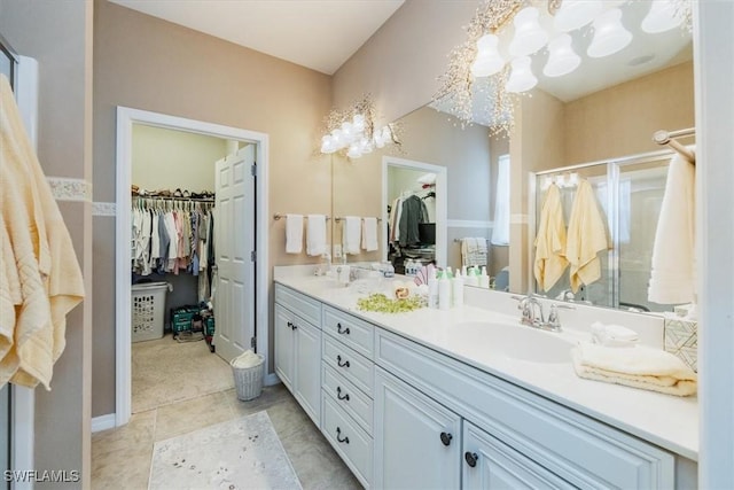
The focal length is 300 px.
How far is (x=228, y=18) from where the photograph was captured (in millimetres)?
2203

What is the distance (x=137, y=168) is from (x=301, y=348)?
3.59m

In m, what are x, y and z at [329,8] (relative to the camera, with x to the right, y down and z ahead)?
(-0.26, -1.64, 2.11)

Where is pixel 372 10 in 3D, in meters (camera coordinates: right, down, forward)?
(0.04, -1.65, 2.15)

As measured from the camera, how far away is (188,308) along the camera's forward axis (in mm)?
3963

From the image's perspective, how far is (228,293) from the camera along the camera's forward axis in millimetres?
3008

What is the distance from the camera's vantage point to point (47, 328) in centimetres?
100

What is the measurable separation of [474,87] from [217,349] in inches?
132

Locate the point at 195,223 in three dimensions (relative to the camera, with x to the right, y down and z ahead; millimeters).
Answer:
(-2158, -274, 3826)

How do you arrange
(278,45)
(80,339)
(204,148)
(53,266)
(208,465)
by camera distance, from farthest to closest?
1. (204,148)
2. (278,45)
3. (208,465)
4. (80,339)
5. (53,266)

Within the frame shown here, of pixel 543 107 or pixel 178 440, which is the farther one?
pixel 178 440

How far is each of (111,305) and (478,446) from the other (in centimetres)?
236

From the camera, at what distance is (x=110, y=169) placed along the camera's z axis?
2.04 m

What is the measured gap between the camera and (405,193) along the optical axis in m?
2.15

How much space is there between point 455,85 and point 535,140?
0.57 m

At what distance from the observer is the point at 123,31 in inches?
82.7

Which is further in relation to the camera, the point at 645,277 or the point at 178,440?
the point at 178,440

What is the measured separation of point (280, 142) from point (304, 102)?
1.56 feet

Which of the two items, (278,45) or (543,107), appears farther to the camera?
(278,45)

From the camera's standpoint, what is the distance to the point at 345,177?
9.18 ft

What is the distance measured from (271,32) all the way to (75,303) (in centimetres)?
225

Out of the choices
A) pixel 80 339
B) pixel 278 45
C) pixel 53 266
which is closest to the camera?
pixel 53 266

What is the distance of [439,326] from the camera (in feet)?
4.11
